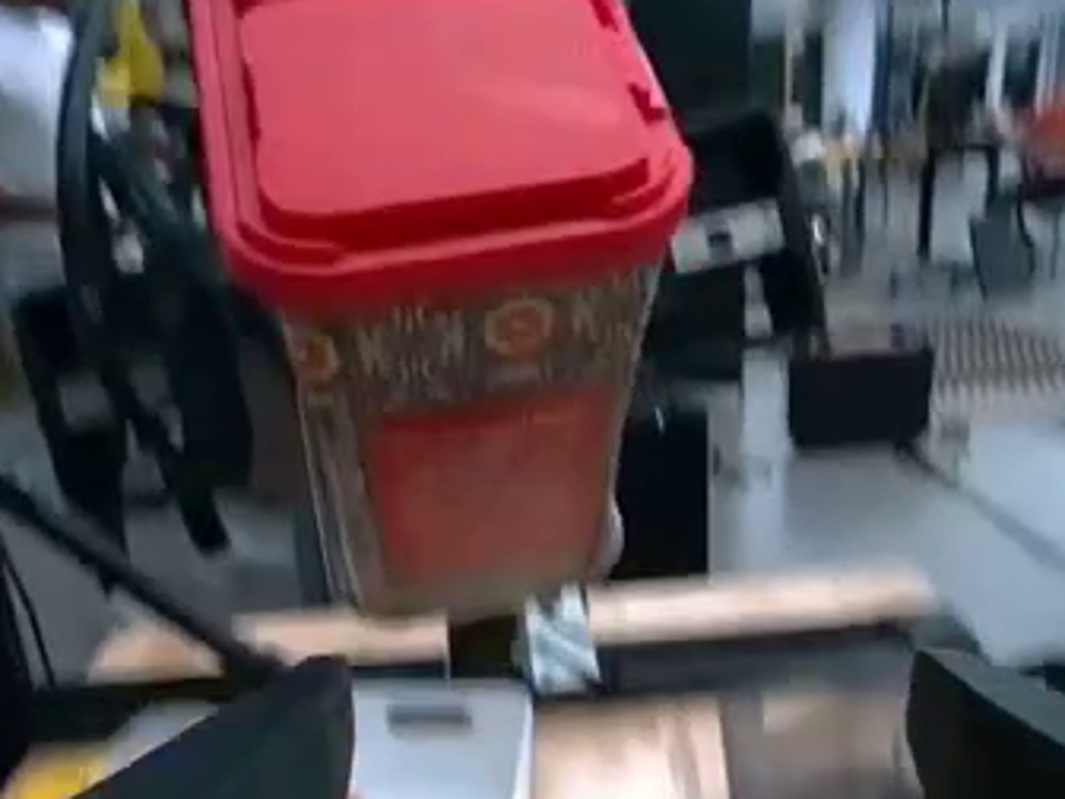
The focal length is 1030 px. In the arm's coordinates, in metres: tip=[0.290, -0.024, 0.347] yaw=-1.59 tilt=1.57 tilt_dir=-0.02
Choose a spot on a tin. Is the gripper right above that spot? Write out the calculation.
Tin: pixel (442, 258)
Going straight down, the gripper lands at: (630, 699)
Offset right in the picture ≈ -0.016 m
Offset up in the picture ≈ -0.001 m
Picture right, in the arm's axes = (cos(yaw), sin(yaw)) = (cos(-1.59), sin(-1.59)) = (-0.019, -1.000)
Picture up, in the arm's axes = (-sin(yaw), cos(yaw)) = (1.000, -0.019)
Move = offset right × picture right + offset up × picture up = -0.016 × (-0.019, -1.000) + (-0.001) × (1.000, -0.019) = (-0.001, 0.016) m
Target = tip + move = (0.290, -0.024) + (-0.001, 0.016) = (0.289, -0.008) m
Length of the move = √((-0.001)² + 0.016²) = 0.016 m
Lined up (within 0.02 m)? 0.016 < 0.02, so yes
